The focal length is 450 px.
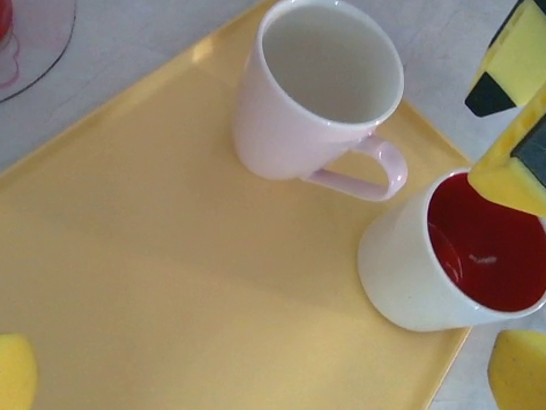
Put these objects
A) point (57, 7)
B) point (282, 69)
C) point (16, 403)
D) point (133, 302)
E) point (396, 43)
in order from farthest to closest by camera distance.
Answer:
point (396, 43)
point (57, 7)
point (282, 69)
point (133, 302)
point (16, 403)

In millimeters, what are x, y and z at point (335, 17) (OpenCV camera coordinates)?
(34, -104, 248)

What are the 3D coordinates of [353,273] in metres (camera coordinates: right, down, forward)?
(0.053, 0.045, 0.304)

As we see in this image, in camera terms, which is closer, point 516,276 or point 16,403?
point 16,403

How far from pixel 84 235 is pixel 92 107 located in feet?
0.282

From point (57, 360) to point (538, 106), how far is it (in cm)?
24.7

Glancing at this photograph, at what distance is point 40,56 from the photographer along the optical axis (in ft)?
0.937

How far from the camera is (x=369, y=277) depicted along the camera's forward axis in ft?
0.949

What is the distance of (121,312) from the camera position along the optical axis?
0.250m

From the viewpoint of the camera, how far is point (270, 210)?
300 millimetres

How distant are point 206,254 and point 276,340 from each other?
66mm

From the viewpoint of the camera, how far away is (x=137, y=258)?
26.3 centimetres

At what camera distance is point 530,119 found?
6.55 inches

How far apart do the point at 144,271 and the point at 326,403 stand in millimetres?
130

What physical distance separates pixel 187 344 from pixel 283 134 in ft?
0.421

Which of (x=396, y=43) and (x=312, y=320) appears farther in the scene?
(x=396, y=43)

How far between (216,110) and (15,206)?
5.50 inches

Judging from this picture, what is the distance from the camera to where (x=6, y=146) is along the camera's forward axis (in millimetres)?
262

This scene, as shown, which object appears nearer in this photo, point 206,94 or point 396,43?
point 206,94

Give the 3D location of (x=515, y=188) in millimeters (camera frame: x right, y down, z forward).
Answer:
(92, -6, 175)

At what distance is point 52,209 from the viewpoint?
255 millimetres

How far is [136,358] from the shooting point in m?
0.245

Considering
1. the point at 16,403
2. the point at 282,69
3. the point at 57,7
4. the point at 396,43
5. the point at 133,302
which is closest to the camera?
the point at 16,403
